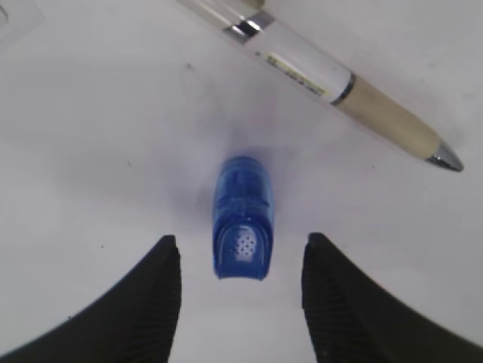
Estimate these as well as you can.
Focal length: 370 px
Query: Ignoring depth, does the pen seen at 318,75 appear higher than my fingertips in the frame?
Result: Yes.
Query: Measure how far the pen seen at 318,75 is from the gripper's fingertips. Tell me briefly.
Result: Distance is 6.0 centimeters.
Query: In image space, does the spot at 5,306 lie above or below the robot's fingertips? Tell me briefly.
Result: In the shot, the spot at 5,306 is below the robot's fingertips.
